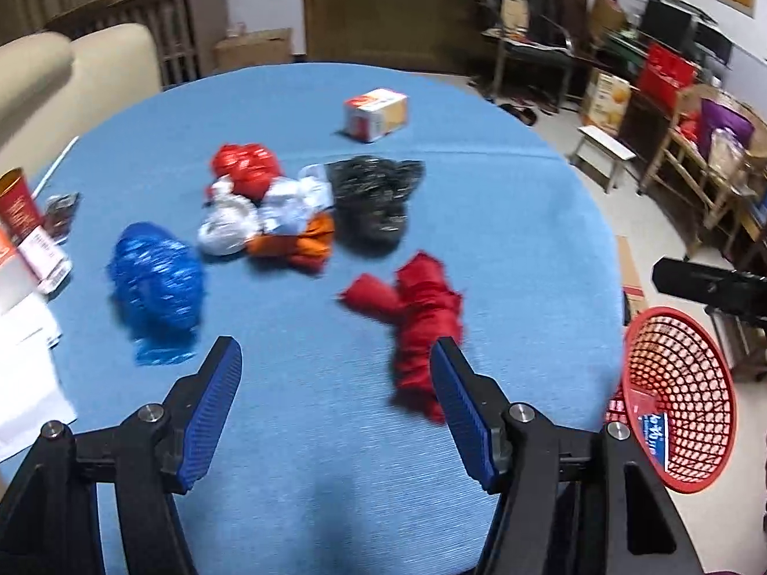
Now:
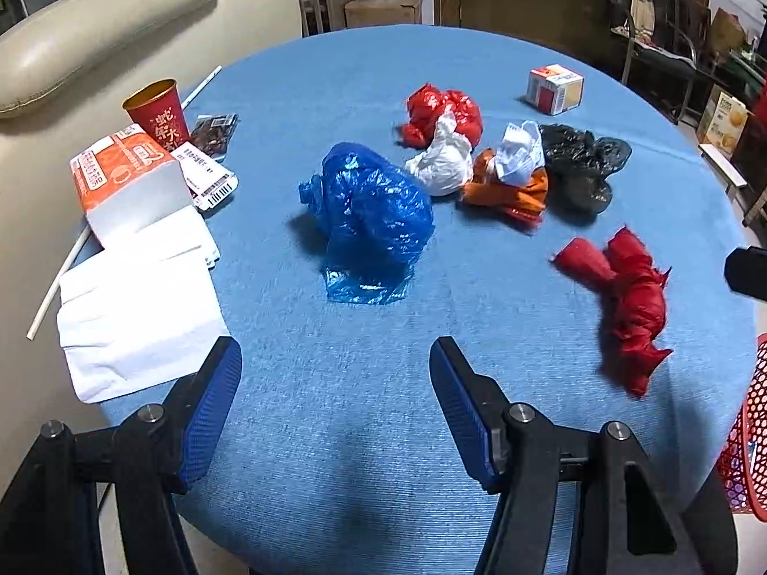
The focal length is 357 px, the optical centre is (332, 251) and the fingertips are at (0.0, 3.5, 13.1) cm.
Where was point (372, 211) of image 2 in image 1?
[147, 287]
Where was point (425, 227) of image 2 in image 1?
[192, 294]
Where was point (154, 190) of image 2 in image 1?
[5, 283]
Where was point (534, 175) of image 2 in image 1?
[316, 219]
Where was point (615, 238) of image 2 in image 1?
[406, 267]
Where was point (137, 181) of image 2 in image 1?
out of view
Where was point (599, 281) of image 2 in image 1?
[388, 313]
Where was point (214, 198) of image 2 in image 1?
[54, 282]
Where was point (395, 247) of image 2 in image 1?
[171, 315]
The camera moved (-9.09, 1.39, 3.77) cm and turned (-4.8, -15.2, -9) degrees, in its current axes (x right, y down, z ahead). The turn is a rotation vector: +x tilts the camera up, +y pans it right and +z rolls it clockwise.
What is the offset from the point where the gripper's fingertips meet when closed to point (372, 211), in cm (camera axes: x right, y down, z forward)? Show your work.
In image 1: (147, 287)
Lens distortion: too large to triangulate
Depth by eye ≈ 21.3 cm
Right of the camera = (x - centre x) · depth / focal length = (372 - 332) · 21.3 / 357 = 2.4 cm
Down from the camera = (y - centre y) · depth / focal length = (211 - 251) · 21.3 / 357 = -2.4 cm
Offset = (right, down, depth) - fingertips = (2.4, -2.4, 21.3) - (0.0, 3.5, 13.1) = (2.4, -5.9, 8.2) cm
Between the fingers? no
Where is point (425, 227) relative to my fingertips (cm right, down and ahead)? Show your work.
In image 1: (192, 294)
Lens distortion: too large to triangulate
Depth by eye ≈ 21.6 cm
Right of the camera ≈ 5.8 cm
Down from the camera ≈ -1.5 cm
Offset = (right, down, depth) - fingertips = (5.8, -1.5, 21.6) - (0.0, 3.5, 13.1) = (5.8, -5.0, 8.5) cm
Between the fingers? no
